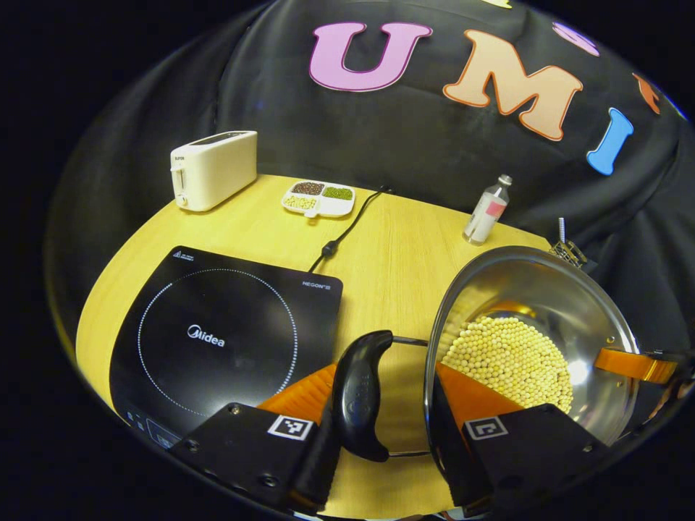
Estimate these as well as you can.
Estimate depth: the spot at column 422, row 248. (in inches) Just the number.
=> 16.9
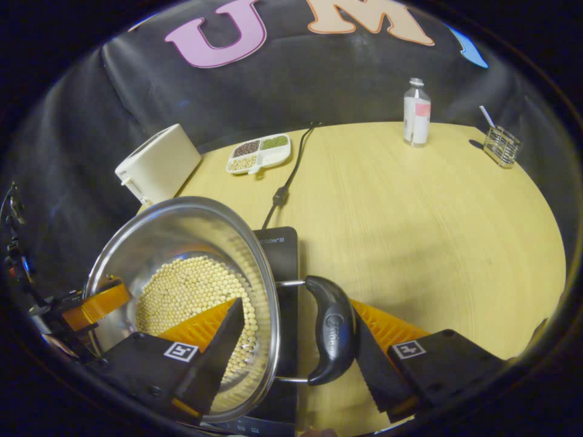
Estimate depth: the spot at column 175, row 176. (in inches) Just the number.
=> 16.1
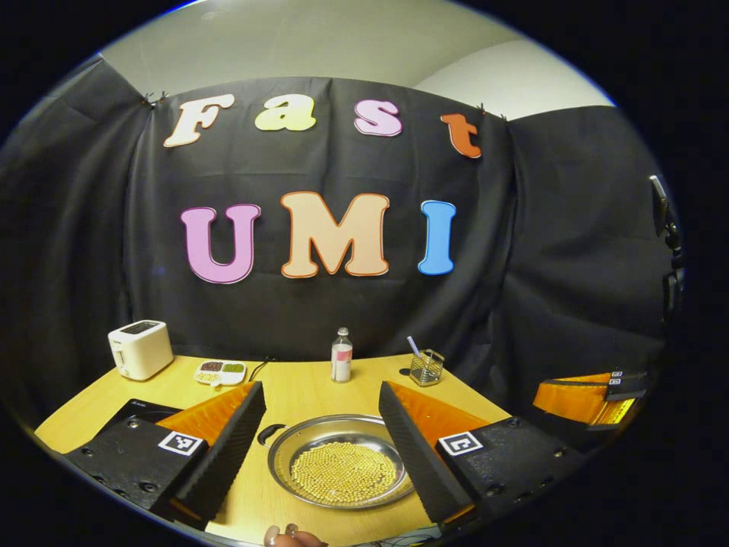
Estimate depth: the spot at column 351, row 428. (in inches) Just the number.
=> 14.4
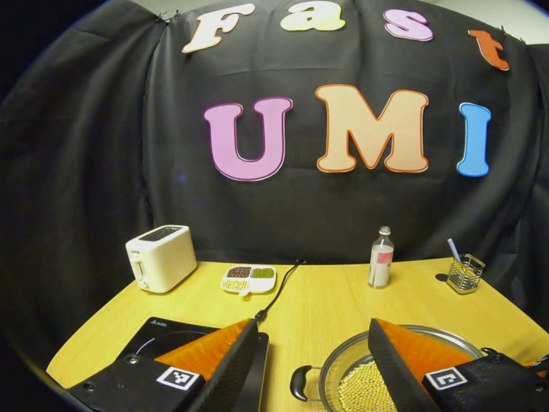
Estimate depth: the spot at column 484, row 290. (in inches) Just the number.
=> 16.2
